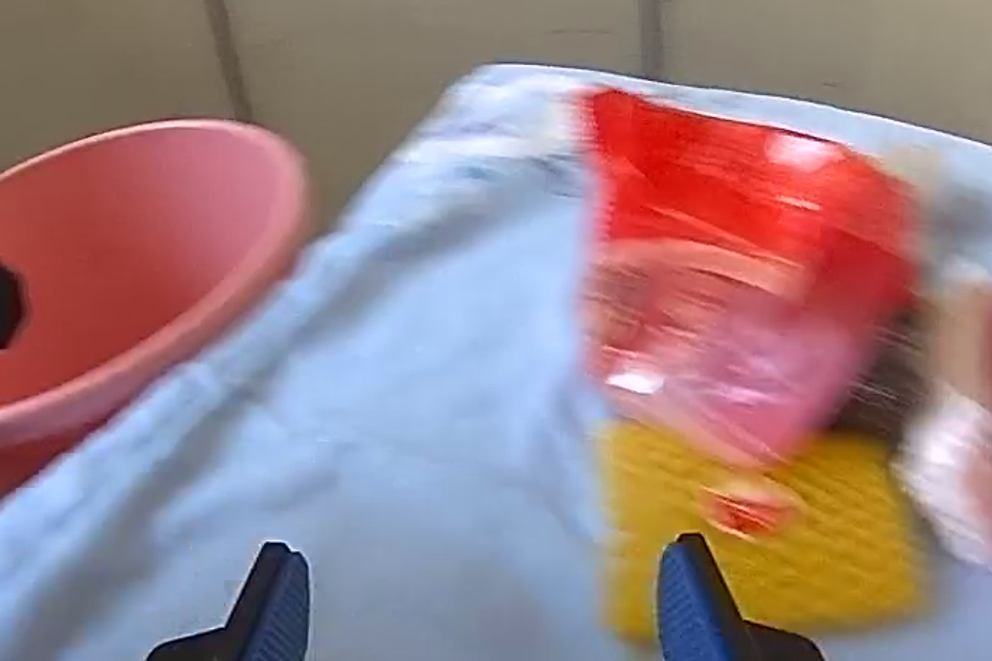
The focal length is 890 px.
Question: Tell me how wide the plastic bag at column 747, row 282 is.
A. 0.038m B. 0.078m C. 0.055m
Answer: B

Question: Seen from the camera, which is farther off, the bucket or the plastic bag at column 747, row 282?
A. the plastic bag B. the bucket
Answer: B

